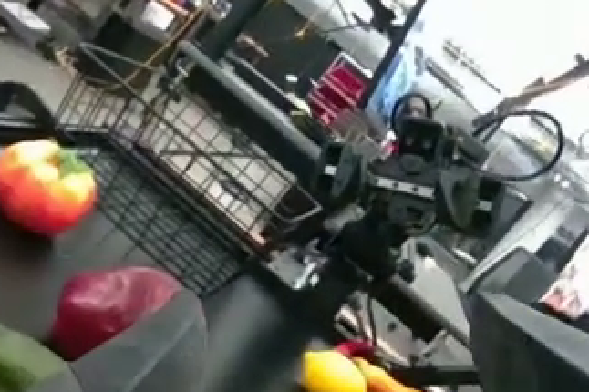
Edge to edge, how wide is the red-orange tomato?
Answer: Side to side, the width of the red-orange tomato is about 0.079 metres.
